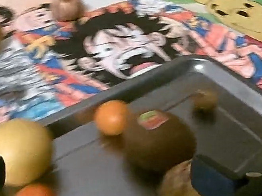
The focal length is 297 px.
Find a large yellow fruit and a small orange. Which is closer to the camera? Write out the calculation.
Large yellow fruit: pixel (19, 151), depth ≈ 22.3 cm
Small orange: pixel (111, 117), depth ≈ 26.8 cm
Depths: 22.3 < 26.8
Closer: large yellow fruit
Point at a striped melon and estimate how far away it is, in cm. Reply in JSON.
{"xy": [179, 194], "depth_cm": 19.3}
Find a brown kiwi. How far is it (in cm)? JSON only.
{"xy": [159, 142], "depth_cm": 22.4}
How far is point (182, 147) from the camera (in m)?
0.225
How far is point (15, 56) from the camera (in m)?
0.391
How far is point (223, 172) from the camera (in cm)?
10.8
